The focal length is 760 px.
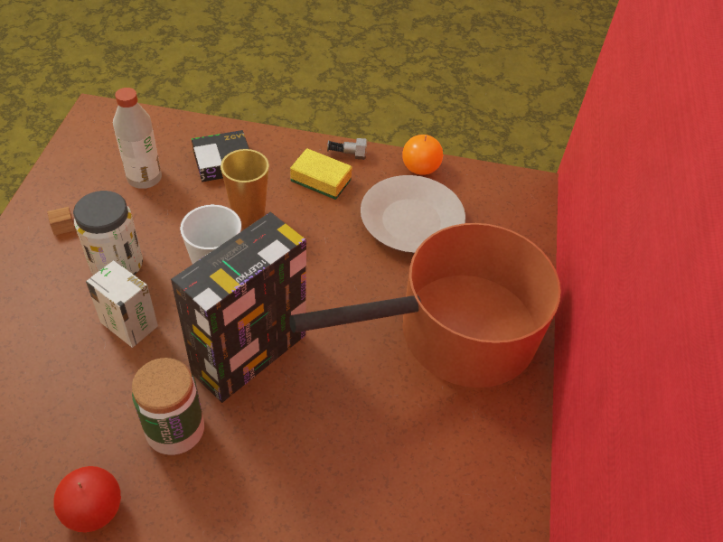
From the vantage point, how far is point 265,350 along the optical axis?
0.997 m

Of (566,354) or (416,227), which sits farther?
(416,227)

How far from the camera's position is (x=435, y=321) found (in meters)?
0.955

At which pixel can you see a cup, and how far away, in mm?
[246, 191], 1110 mm

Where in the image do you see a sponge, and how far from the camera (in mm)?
[321,173], 1226 mm

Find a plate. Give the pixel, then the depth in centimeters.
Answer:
(409, 210), 122.4 centimeters

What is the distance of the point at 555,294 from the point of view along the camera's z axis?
1010mm

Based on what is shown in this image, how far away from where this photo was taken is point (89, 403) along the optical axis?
3.221ft

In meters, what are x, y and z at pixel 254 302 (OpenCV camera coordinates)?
(-0.127, 0.037, 0.900)

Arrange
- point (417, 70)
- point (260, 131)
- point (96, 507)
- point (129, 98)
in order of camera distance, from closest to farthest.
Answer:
point (96, 507) < point (129, 98) < point (260, 131) < point (417, 70)

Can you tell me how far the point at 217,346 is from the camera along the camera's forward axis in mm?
896

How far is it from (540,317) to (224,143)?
1.918 ft

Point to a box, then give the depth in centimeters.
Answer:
(122, 303), 96.7 centimeters

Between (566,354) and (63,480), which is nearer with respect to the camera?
(63,480)

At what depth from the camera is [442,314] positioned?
1099 millimetres

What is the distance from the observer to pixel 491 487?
0.943m

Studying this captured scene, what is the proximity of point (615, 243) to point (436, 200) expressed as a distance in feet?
1.404

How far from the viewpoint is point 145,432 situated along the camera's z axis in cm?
91.3

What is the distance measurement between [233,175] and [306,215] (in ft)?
0.436

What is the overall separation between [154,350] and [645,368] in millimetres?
647

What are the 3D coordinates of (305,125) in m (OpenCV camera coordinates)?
(-0.192, -0.504, 2.628)
